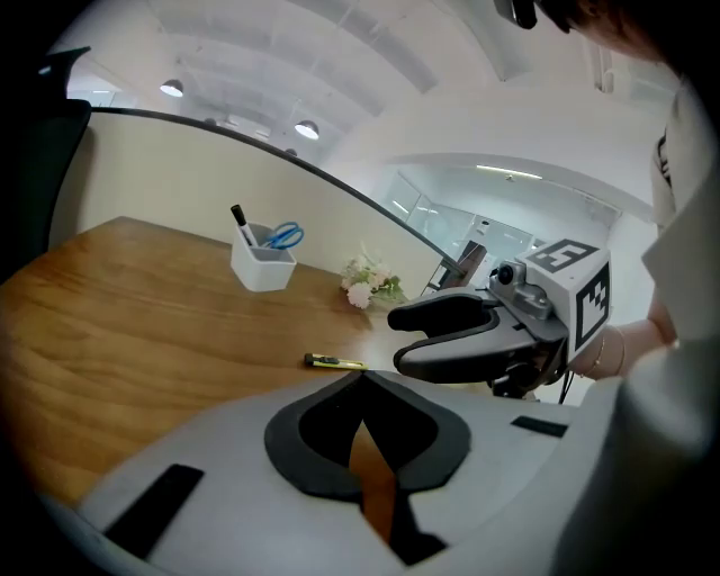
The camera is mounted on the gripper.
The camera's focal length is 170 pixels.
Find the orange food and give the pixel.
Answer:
Not in the image
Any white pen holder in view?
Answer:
Yes
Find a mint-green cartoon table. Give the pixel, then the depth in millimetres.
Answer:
Not visible
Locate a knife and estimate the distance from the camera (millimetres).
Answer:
column 333, row 363, 210 millimeters
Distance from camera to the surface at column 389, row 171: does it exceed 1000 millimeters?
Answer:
Yes
